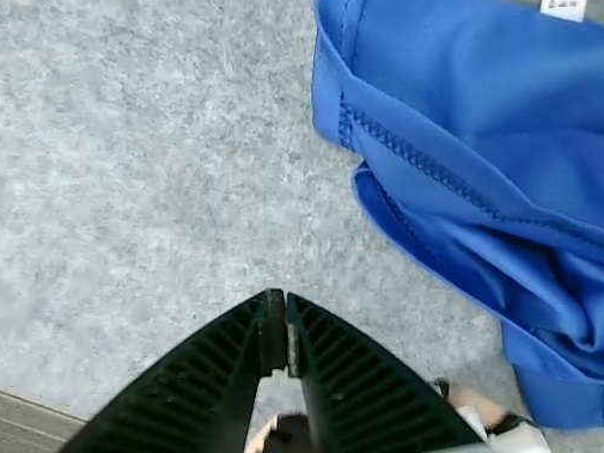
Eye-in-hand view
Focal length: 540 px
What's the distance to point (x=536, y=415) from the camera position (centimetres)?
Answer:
23.0
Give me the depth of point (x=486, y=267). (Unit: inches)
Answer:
7.8
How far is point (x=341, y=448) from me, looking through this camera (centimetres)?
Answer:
8.3
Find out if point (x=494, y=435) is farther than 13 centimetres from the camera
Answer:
Yep.
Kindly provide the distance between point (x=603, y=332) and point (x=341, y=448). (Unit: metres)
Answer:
0.138
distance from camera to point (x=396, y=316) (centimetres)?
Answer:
22.9
